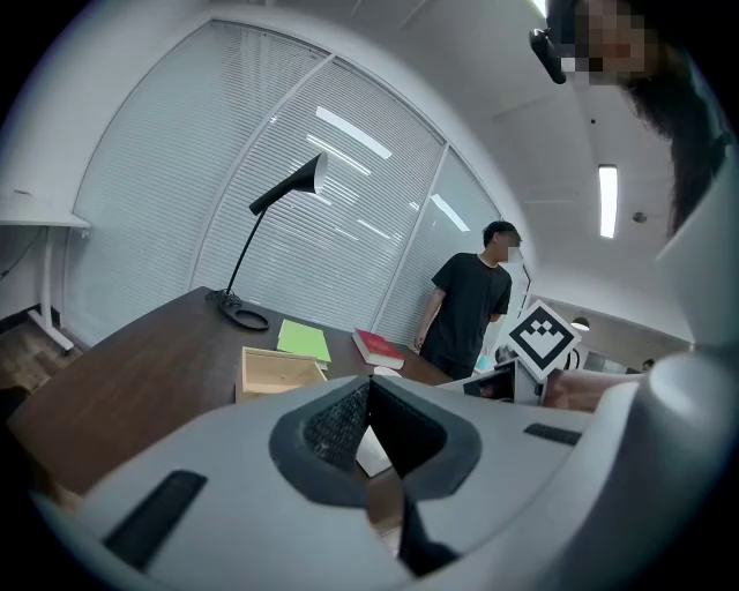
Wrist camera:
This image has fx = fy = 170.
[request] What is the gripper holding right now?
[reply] Nothing visible
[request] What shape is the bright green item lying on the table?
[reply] It is flat and rectangular.
[request] The point at 472,344 further away than the spot at 278,374? Reply YES or NO.
[reply] YES
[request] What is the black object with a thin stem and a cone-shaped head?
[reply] It is a desk lamp.
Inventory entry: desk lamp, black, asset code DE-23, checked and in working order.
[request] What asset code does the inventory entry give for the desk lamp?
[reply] DE-23
[request] Taking the point at 308,416 as the reference, how far behind it is the point at 381,298 in depth, in m?
[reply] 1.062
